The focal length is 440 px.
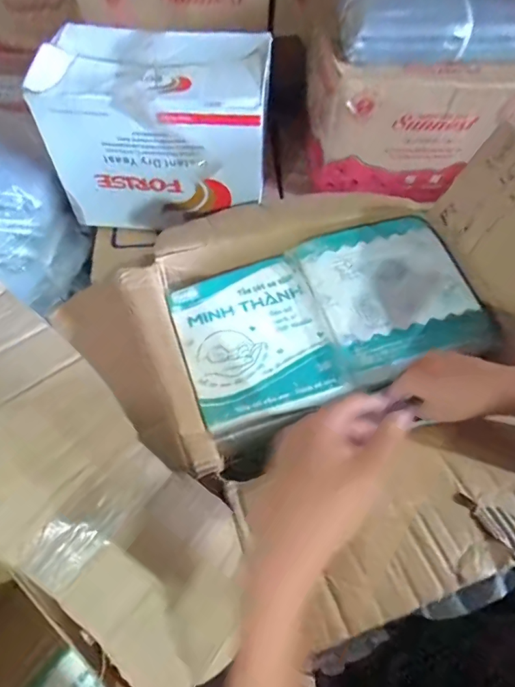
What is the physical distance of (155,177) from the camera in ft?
2.324

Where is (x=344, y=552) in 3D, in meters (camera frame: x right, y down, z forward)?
(0.075, 0.179, 0.379)

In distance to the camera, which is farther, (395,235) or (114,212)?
(114,212)

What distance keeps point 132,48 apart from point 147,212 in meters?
0.243

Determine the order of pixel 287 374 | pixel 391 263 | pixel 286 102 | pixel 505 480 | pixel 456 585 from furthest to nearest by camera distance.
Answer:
pixel 286 102 > pixel 391 263 > pixel 287 374 > pixel 505 480 > pixel 456 585

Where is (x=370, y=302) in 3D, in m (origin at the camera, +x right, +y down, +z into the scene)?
(0.148, -0.054, 0.582)

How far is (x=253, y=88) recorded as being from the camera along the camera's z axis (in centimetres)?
60.9

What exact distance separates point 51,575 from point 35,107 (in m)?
0.595

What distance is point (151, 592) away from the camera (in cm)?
32.5

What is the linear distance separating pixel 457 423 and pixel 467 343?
0.439 ft

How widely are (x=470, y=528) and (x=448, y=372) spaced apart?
0.144 m

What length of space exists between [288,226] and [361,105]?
21.4 centimetres

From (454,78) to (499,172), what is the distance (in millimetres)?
237

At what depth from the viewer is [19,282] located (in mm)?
723

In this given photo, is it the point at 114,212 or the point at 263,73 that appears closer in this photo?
the point at 263,73

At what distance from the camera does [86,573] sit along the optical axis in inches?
12.97

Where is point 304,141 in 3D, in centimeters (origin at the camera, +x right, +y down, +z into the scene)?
(8.9, -38.3, 84.1)

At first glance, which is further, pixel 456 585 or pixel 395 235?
pixel 395 235

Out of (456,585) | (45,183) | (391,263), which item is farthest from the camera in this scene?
(45,183)

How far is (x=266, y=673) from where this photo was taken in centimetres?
31.1

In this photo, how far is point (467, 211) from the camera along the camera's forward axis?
58.8cm

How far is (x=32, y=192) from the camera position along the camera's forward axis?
2.272 feet

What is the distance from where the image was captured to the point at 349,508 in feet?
1.316
